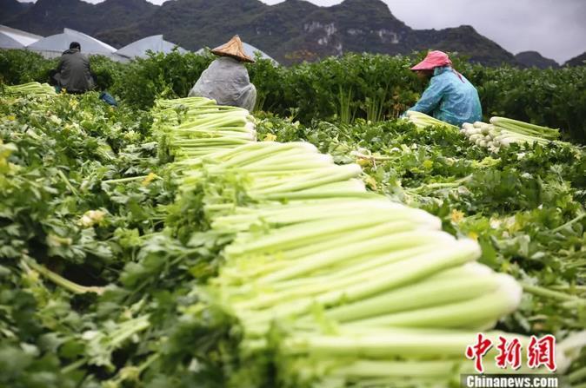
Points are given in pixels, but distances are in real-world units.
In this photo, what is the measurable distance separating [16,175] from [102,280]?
738 mm

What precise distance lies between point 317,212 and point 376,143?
3.68m

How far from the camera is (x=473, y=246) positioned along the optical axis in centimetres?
171

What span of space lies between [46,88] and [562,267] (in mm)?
10418

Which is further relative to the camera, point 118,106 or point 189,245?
point 118,106

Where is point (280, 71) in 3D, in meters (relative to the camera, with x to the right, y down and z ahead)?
(-0.35, -3.37, 12.33)

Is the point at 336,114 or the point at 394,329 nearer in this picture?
the point at 394,329

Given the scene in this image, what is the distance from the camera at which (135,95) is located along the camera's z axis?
12781 mm

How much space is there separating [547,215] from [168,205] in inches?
91.5

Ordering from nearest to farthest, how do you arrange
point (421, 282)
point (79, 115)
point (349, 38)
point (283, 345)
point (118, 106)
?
1. point (283, 345)
2. point (421, 282)
3. point (79, 115)
4. point (118, 106)
5. point (349, 38)

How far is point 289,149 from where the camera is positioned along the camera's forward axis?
2918mm

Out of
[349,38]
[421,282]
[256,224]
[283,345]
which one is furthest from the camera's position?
[349,38]

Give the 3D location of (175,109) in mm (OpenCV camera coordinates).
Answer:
(-1376, -985, 5234)

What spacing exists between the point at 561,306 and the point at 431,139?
4.43 metres

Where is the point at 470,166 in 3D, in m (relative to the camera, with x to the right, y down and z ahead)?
(1.77, -0.28, 4.46)

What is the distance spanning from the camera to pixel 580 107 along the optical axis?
8320 mm

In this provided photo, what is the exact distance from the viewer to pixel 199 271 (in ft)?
6.23

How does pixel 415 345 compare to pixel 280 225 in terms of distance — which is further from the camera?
pixel 280 225

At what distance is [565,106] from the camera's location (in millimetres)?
8617

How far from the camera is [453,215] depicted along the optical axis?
2.87 metres

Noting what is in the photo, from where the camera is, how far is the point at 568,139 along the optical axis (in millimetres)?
8664

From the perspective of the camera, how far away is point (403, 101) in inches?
408

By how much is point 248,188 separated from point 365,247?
78 cm
